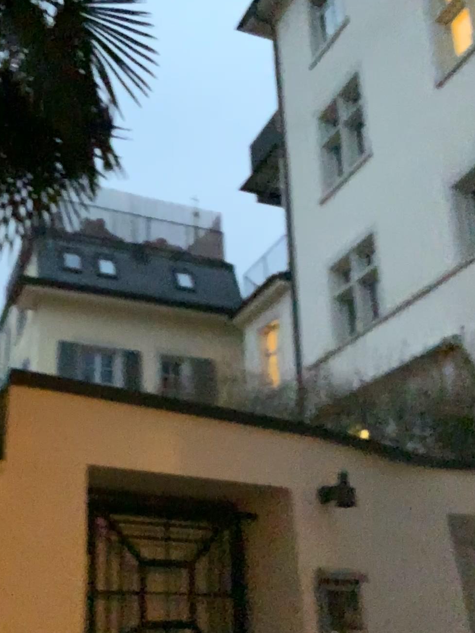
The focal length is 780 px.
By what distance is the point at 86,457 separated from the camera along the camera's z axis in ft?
12.5

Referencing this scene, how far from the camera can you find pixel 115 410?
4049 mm

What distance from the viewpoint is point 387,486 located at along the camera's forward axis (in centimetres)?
491

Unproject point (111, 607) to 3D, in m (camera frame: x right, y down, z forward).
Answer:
(-0.68, 1.57, 4.11)

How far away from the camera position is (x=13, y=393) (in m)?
3.79

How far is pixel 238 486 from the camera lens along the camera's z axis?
451 cm

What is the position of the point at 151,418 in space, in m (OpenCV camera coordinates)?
(-0.46, 0.55, 4.16)

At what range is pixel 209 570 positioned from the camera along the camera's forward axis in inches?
179

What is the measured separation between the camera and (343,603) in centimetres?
447

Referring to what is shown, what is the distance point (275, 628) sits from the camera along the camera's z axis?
14.8ft

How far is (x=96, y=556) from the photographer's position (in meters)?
4.15

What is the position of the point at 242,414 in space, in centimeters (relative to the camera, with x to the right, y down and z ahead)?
(3, 59, 466)
